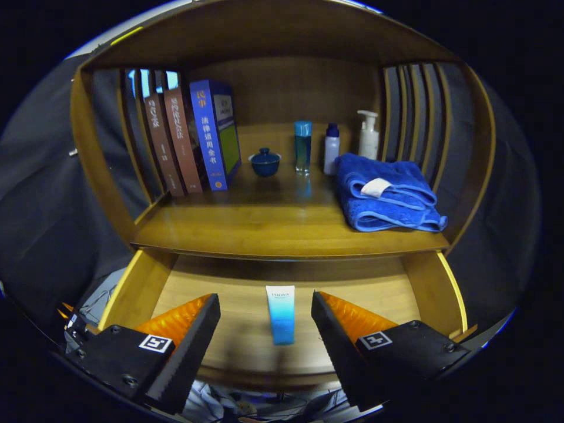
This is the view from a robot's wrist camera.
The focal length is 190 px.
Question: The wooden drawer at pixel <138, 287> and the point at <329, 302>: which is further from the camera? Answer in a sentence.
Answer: I'd go with the wooden drawer at pixel <138, 287>.

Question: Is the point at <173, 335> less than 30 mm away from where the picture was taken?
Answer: no

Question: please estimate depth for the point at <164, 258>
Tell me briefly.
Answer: Roughly 317 mm from the viewpoint.

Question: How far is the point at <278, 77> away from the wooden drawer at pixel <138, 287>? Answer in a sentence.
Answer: It comes to 598 mm.

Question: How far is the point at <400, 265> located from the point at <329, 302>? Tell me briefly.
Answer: Just about 304 mm.

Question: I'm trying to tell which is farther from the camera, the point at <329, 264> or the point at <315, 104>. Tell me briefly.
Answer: The point at <315, 104>, I'd say.

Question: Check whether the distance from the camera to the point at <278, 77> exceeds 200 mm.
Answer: yes

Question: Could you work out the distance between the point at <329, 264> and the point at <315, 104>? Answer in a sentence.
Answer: That's roughly 439 mm.

